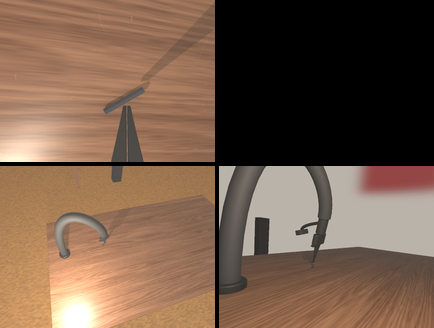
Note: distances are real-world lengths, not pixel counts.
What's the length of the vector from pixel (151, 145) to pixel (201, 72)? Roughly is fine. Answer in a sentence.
The actual distance between pixel (151, 145) and pixel (201, 72) is close to 126 millimeters.
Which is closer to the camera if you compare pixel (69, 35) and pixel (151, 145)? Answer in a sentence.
Out of pixel (69, 35) and pixel (151, 145), closest to the camera is pixel (69, 35).
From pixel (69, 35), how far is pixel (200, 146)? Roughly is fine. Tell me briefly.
Pixel (69, 35) and pixel (200, 146) sit about 245 millimeters from each other.
